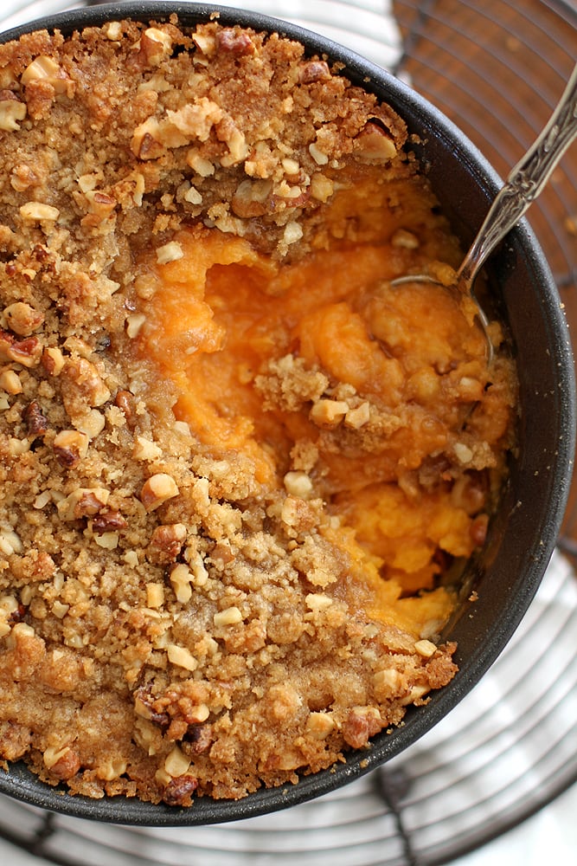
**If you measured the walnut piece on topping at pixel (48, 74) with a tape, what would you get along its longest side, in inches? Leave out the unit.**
0.6

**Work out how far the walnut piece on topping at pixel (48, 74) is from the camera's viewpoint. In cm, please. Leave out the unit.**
35.2

